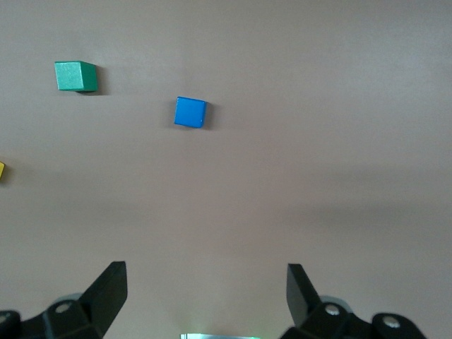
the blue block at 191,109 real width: 0.052 metres
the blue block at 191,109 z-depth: 0.482 metres
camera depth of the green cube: 0.478 metres
